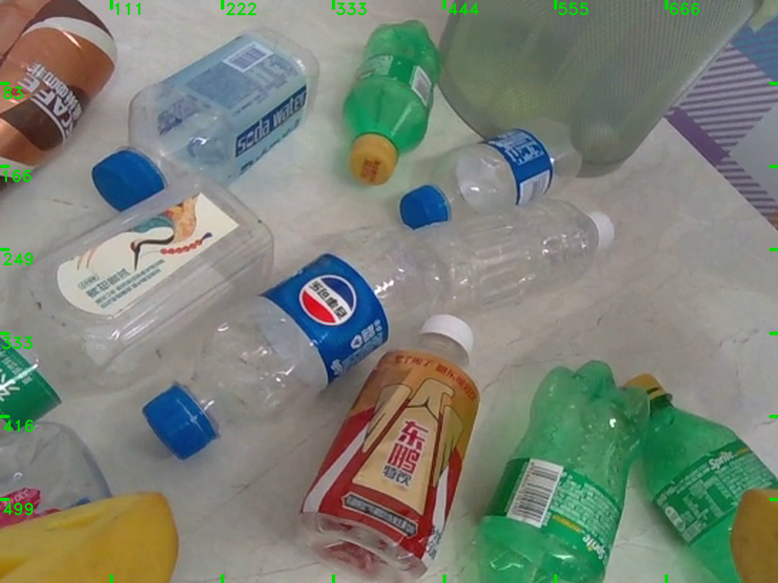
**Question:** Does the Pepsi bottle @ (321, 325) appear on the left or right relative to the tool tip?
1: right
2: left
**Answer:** 2

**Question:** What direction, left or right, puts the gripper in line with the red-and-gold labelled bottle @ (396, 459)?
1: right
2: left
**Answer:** 2

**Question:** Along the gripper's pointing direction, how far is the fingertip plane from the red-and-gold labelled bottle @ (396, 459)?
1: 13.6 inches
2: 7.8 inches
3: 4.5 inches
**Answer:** 3

